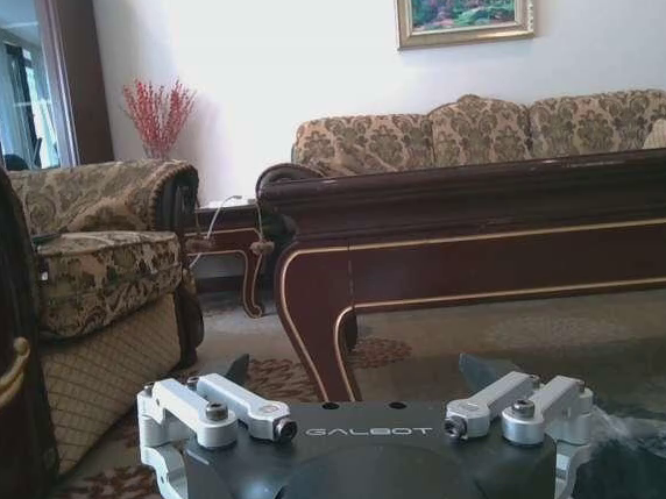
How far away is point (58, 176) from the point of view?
1.392 meters

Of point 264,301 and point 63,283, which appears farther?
point 264,301

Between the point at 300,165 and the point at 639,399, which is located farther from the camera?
the point at 300,165

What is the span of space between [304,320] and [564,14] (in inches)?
111.63

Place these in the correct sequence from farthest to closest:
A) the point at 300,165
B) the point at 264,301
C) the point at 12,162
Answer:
the point at 12,162 > the point at 264,301 > the point at 300,165

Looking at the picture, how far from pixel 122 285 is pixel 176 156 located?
2.053 meters

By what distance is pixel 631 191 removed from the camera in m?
0.683

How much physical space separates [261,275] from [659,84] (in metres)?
2.576

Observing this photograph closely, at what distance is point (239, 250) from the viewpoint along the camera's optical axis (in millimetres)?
2008

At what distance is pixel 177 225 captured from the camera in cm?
137.9

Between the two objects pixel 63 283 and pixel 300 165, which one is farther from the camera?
pixel 300 165

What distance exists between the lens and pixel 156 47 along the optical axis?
2759 millimetres

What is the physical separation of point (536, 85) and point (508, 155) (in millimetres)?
678

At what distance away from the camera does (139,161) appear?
1.430 m

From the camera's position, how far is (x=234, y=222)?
200.1 centimetres

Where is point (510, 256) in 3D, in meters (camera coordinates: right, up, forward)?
(0.271, -0.011, 0.701)

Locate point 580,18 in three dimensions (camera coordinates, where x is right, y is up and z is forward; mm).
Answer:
(1445, 1354, 2688)

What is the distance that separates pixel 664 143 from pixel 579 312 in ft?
3.634

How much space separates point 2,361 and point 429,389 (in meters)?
0.879

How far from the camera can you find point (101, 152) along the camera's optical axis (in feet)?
8.763

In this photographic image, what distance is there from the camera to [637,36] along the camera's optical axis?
105.84 inches

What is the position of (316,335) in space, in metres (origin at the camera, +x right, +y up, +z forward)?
(-0.027, -0.136, 0.721)

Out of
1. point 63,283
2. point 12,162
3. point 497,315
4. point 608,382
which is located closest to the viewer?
point 63,283
